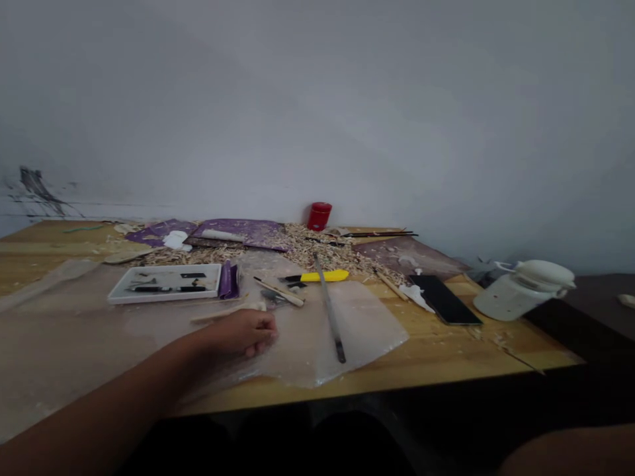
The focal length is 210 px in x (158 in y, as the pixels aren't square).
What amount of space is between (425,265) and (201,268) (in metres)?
0.600

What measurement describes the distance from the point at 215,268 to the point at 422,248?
25.97 inches

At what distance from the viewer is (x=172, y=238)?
0.517m

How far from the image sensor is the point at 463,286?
0.567 m

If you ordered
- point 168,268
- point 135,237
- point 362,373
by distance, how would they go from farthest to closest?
point 135,237 > point 168,268 > point 362,373

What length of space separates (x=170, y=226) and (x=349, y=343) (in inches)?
25.04

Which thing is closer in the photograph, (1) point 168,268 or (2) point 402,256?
(1) point 168,268

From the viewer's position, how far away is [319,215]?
0.706 meters

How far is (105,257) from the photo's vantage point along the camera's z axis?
17.12 inches

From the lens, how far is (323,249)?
618mm

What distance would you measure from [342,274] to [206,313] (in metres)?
0.307

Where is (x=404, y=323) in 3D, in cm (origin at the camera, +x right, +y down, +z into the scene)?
(16.6, 22.3, 42.9)

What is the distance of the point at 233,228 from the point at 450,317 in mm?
688

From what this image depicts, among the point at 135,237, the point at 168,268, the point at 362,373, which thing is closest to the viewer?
the point at 362,373

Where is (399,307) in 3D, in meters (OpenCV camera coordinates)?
(0.170, 0.195, 0.462)

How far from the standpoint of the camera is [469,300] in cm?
51.3

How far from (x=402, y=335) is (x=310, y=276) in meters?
0.219

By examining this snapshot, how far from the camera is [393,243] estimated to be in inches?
29.16

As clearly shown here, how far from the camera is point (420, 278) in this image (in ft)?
1.880

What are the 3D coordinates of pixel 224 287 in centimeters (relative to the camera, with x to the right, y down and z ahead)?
(-18.4, 12.9, 39.0)

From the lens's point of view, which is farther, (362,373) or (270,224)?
(270,224)

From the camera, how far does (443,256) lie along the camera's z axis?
71.8 centimetres

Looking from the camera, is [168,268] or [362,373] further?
[168,268]
